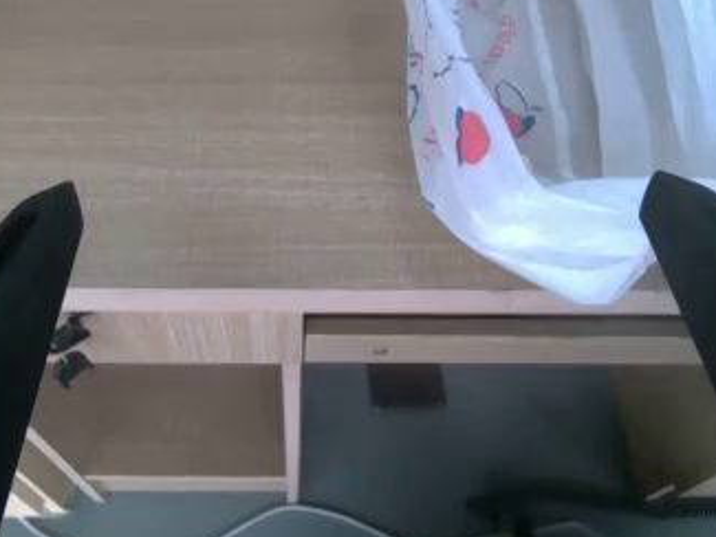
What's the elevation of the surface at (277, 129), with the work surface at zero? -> approx. 0.0 cm
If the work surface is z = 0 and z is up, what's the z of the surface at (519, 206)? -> approx. 6.2 cm
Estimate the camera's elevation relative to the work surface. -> approx. 36.9 cm
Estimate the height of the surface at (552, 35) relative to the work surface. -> approx. 1.6 cm
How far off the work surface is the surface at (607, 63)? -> approx. 2.7 cm
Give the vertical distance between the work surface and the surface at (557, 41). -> approx. 1.6 cm
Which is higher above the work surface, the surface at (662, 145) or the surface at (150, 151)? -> the surface at (662, 145)
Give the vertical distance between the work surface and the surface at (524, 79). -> approx. 1.5 cm
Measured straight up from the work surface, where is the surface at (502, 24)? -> approx. 1.7 cm
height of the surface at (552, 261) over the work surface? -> approx. 2.9 cm
